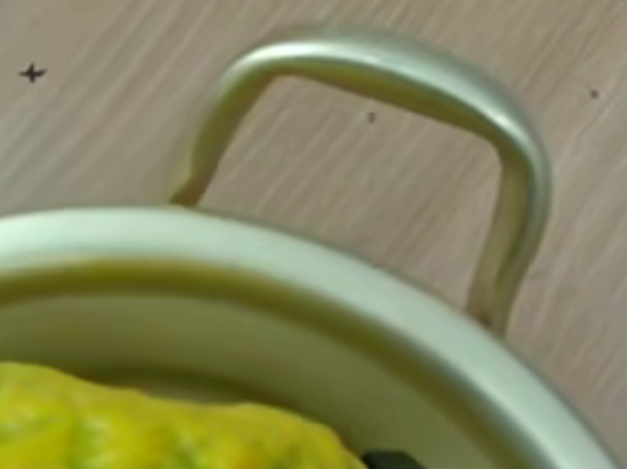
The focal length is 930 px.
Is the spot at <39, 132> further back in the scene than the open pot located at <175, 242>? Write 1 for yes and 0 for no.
1
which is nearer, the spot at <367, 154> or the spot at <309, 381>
The spot at <309, 381>.
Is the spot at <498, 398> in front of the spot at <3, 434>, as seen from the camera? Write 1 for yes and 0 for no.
0
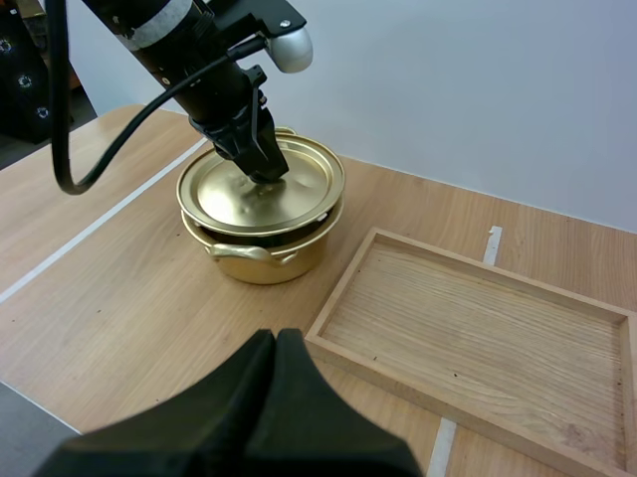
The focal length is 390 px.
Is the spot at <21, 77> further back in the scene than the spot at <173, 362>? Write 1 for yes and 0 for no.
1
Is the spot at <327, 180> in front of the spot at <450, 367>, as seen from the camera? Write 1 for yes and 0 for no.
0
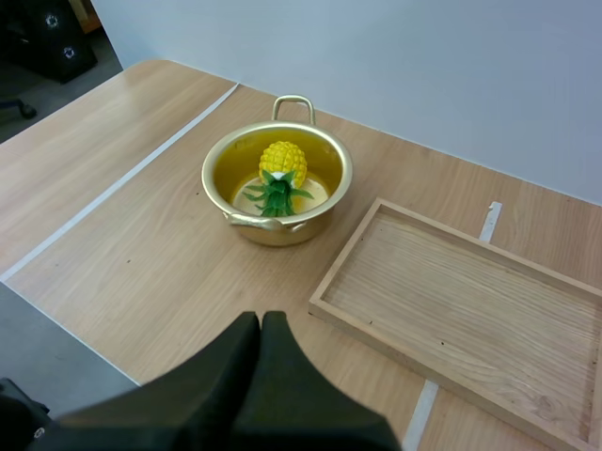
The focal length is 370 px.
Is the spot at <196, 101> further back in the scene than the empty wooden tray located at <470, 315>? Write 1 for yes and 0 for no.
1
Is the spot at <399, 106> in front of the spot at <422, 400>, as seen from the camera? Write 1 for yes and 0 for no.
0
